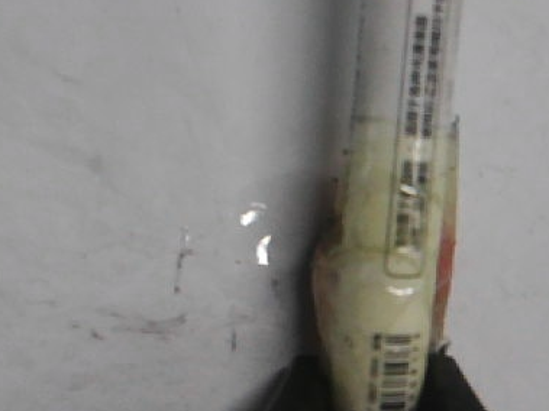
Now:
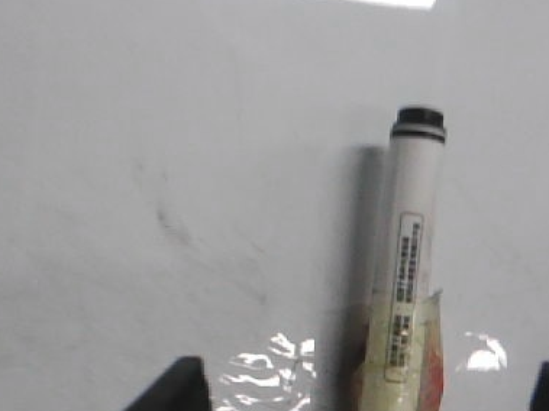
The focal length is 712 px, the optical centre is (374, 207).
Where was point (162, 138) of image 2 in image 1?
out of view
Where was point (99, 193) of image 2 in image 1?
out of view
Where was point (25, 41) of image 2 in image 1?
out of view
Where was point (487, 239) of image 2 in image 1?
[484, 7]
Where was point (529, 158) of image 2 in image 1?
out of view
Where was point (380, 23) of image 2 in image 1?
out of view
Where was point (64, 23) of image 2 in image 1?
out of view
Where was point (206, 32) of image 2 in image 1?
out of view
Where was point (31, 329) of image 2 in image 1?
out of view
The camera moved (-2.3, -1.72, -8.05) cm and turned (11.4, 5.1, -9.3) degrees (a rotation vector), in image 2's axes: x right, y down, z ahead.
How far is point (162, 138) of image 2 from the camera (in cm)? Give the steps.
In image 1: out of view, so can't triangulate
Depth by eye ≈ 17.8 cm
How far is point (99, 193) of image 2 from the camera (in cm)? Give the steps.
In image 1: out of view, so can't triangulate
Depth by eye ≈ 17.1 cm
